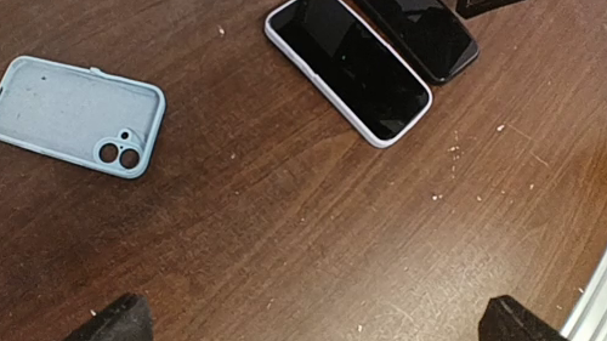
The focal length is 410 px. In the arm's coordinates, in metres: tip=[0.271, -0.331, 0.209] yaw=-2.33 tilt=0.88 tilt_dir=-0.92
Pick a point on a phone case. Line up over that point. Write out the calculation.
Phone case: pixel (88, 118)
Spot straight below the gripper: (264, 303)
Error right in the picture ≈ -0.149 m
Error up in the picture ≈ 0.128 m
Picture right, in the arm's axes = (cos(yaw), sin(yaw)) = (cos(-2.33), sin(-2.33)) = (-0.688, -0.725)
Picture up, in the arm's axes = (-sin(yaw), cos(yaw)) = (0.725, -0.688)
Move = error right * picture right + error up * picture up = -0.149 * (-0.688, -0.725) + 0.128 * (0.725, -0.688) = (0.195, 0.020) m
New position = tip + move = (0.271, -0.331) + (0.195, 0.020) = (0.466, -0.311) m
Distance to move = sqrt(0.195^2 + 0.020^2) = 0.196 m
Lined up to begin with (within 0.02 m)? 0.196 >= 0.02, so no
